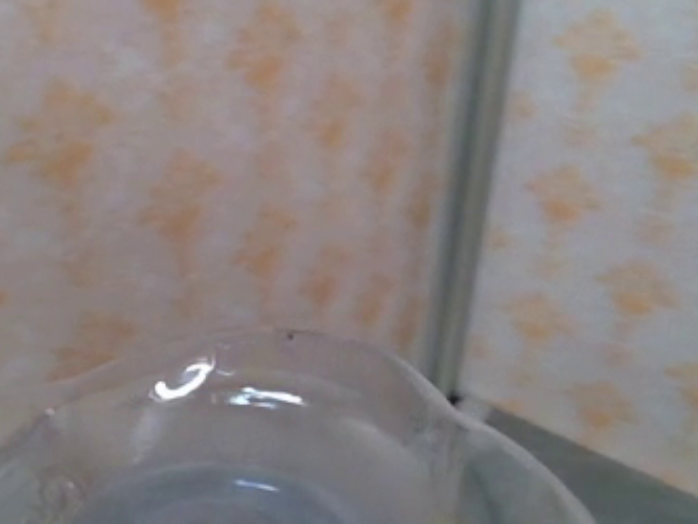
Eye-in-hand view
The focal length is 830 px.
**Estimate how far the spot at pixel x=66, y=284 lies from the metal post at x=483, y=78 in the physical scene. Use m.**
Roughly 0.397 metres

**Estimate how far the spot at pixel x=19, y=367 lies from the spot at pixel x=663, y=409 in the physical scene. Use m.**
Roughly 0.558 metres

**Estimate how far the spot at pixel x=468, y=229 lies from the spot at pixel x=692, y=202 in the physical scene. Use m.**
Roughly 0.175 metres

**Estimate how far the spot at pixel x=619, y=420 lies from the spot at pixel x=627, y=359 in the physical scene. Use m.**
Roughly 0.064 metres

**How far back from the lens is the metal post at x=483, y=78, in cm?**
Roughly 65.9 centimetres

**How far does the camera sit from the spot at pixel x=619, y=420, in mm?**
Roughly 765 millimetres

